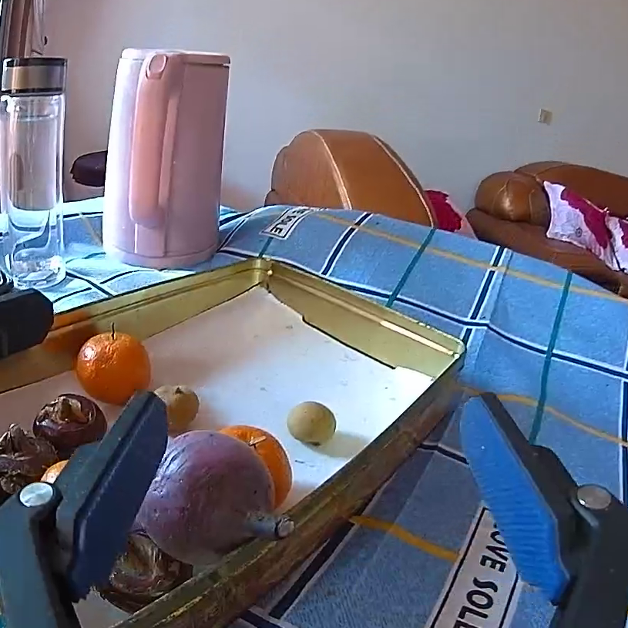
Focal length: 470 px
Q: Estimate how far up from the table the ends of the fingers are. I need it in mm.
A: about 108 mm
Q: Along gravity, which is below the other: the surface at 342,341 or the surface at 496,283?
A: the surface at 342,341
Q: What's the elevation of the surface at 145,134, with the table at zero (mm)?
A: about 133 mm
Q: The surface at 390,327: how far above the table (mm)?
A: about 31 mm
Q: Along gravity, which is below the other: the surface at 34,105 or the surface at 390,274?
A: the surface at 390,274
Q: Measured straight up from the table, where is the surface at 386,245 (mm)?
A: about 39 mm
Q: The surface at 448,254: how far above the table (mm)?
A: about 45 mm
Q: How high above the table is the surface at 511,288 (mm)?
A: about 38 mm
